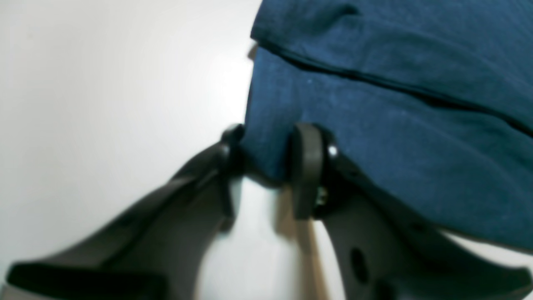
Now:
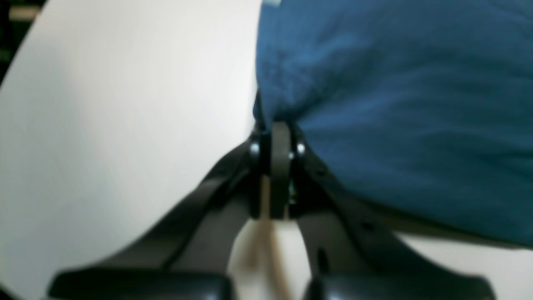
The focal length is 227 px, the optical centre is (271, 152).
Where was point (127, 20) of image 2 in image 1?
out of view
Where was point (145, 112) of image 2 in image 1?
[18, 118]
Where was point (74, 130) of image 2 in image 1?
out of view
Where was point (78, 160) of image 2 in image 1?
out of view
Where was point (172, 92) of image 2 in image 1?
[71, 88]
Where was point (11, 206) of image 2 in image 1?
out of view
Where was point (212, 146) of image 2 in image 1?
[125, 190]
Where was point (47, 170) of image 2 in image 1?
out of view
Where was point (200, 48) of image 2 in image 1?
[130, 23]
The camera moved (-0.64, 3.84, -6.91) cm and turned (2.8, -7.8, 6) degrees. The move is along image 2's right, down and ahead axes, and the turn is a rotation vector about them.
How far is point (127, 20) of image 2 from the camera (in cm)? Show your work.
In image 1: out of view, so can't triangulate
Depth ≈ 24.2 cm
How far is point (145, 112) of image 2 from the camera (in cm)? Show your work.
In image 1: (18, 118)
Lens distortion: too large to triangulate
Depth ≈ 21.1 cm
